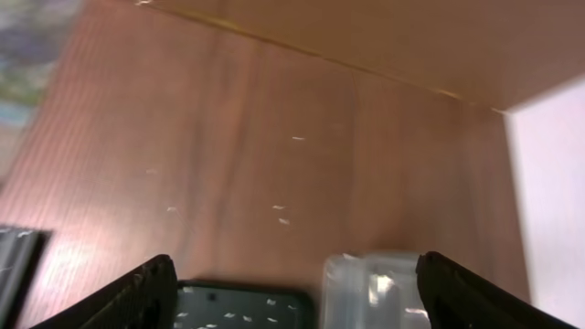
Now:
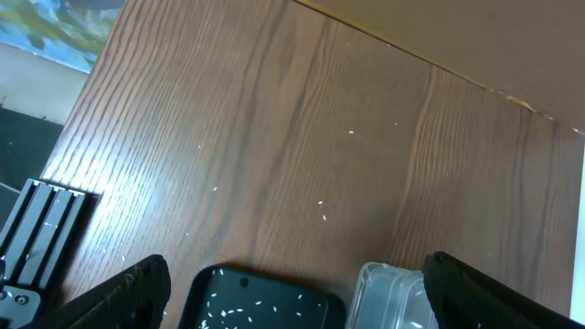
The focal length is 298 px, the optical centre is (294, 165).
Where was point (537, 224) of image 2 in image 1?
[483, 199]
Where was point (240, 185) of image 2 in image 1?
[196, 203]
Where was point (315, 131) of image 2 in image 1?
[262, 142]
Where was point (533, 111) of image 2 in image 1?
[458, 100]
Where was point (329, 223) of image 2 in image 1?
[289, 226]
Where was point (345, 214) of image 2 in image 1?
[303, 215]
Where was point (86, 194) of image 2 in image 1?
[34, 232]
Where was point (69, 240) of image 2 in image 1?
[17, 284]
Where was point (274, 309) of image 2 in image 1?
[245, 318]
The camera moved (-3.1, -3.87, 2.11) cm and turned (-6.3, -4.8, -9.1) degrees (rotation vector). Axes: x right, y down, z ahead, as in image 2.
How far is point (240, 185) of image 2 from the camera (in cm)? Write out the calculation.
Same point in image 1: (196, 203)
Lens distortion: small
Corrected for the turn = (196, 203) rotated by (6.3, 4.8, 9.1) degrees = (221, 156)
Parallax in y = 156 - 185 = -29 px
Pixels from centre = 156 - 165 = -9 px
Depth = (focal length × move down - pixels from centre × move ahead) / parallax = (298 × (-3.87) - (-9) × 2.11) / (-29) = (-1153.26 - (-18.99)) / (-29) = -1134.27 / (-29) = 39.1 cm
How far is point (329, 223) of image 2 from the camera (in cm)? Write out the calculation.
Same point in image 1: (289, 226)
Lens distortion: small
Corrected for the turn = (289, 226) rotated by (6.3, 4.8, 9.1) degrees = (307, 193)
Parallax in y = 193 - 223 = -30 px
Pixels from centre = 193 - 165 = 28 px
Depth = (focal length × move down - pixels from centre × move ahead) / parallax = (298 × (-3.87) - 28 × 2.11) / (-30) = (-1153.26 - 59.08) / (-30) = -1212.34 / (-30) = 40.4 cm
